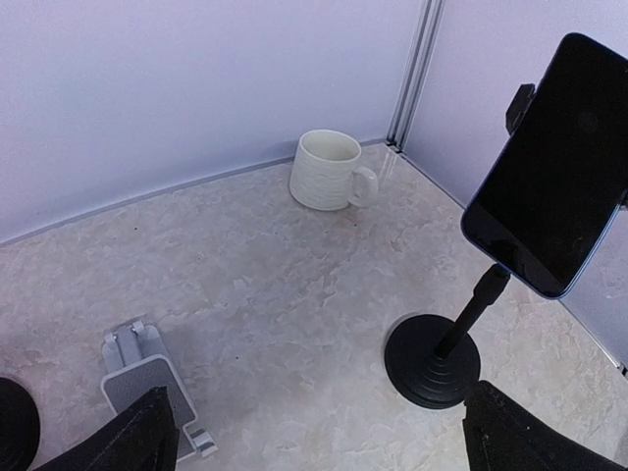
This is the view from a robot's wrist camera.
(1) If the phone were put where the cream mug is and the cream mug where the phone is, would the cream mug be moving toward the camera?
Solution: yes
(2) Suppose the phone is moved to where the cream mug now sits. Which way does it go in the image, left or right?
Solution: left
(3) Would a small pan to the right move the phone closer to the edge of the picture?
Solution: no
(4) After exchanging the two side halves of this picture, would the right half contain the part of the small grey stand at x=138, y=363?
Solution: yes
